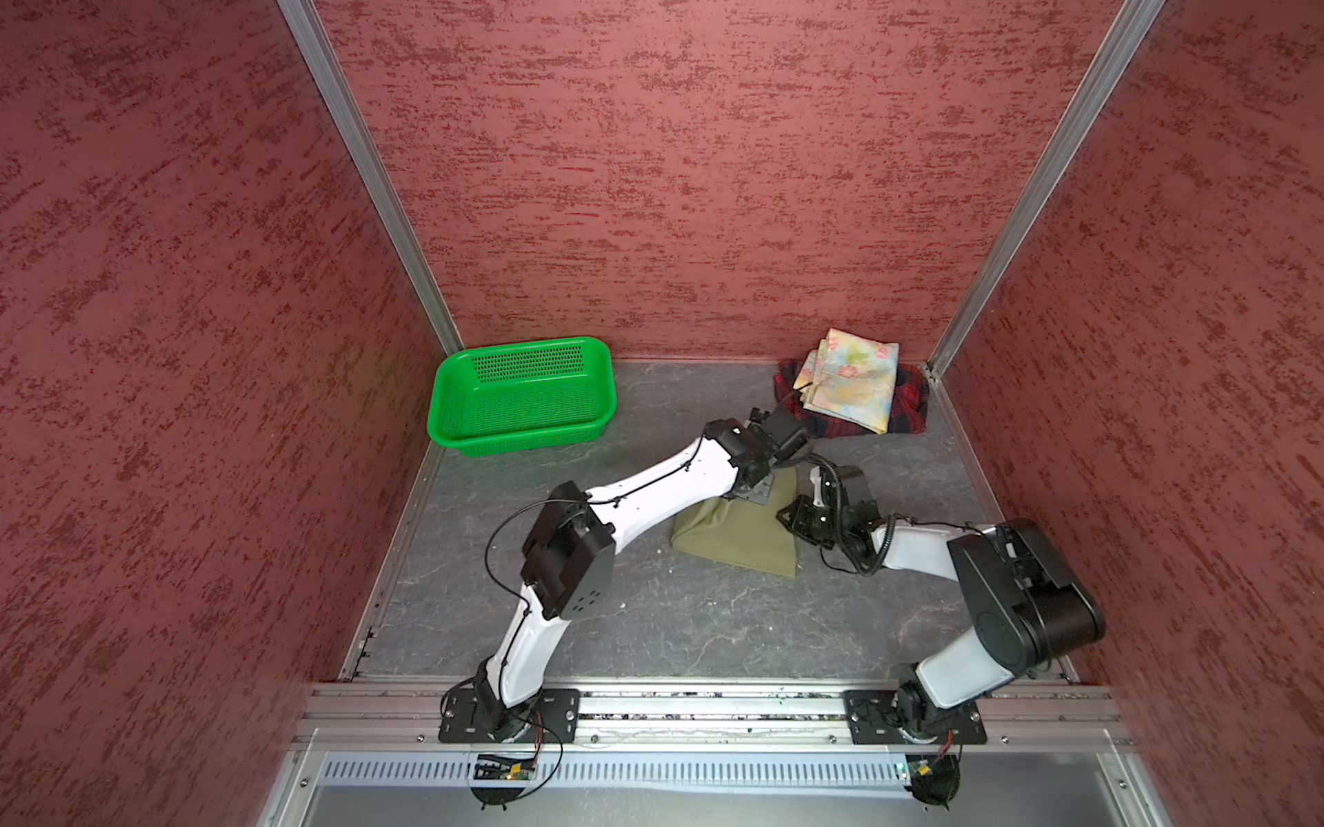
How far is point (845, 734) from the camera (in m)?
0.745
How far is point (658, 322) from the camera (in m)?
1.178
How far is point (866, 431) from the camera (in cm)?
106.5
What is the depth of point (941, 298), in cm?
113.8
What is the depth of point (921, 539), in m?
0.602
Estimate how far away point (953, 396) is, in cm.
124.5
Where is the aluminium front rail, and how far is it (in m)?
(1064, 715), 0.769 m
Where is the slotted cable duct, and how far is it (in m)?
(887, 770), 0.718 m
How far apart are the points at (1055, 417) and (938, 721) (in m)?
0.563
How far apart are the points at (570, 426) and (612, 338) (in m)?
0.297
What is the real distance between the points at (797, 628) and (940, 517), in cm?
37.7
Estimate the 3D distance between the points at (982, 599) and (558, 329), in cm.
99.3
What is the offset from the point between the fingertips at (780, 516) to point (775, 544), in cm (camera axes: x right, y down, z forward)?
-2.4, 3.5, -6.9
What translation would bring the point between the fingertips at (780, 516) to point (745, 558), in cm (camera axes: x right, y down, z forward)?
-7.9, 6.1, -6.9
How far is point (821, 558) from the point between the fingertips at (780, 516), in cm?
13.9
